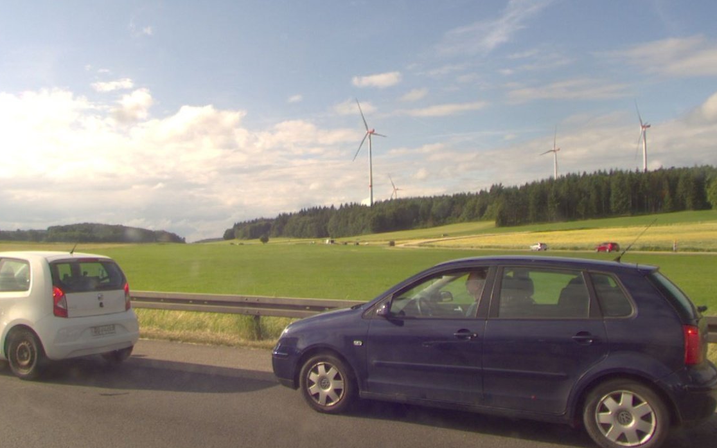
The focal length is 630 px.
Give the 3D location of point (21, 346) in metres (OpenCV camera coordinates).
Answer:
(-3.93, 1.36, 6.91)

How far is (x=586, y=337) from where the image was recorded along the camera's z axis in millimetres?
4963

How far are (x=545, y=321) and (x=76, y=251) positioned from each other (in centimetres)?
573

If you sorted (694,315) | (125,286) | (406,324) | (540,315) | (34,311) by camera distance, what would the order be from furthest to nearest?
(125,286) → (34,311) → (540,315) → (406,324) → (694,315)

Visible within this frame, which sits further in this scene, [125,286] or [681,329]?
[125,286]

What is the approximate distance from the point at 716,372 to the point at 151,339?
26.8ft

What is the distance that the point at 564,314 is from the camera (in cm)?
583

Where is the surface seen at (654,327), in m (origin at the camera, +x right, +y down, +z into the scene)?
(2.12, 0.73, 4.86)

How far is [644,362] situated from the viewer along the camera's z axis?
190 inches

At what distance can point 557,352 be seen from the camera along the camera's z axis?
499 centimetres

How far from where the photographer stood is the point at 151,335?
1051 cm

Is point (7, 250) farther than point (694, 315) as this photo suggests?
Yes

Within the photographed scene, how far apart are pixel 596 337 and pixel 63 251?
6.27 m

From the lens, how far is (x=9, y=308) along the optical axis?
7.01 m

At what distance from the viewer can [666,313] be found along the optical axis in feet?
16.0

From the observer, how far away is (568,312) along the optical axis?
5818 mm

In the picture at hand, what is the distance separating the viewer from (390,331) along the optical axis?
5.53 m

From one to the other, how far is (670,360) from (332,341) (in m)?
2.64

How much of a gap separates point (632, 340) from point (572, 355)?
1.38 ft

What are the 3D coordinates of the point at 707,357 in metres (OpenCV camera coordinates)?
(2.48, 0.93, 4.87)

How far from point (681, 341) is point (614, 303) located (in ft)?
1.80

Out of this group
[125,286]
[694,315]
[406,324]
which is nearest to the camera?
[694,315]

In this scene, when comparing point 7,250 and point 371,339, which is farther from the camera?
point 7,250
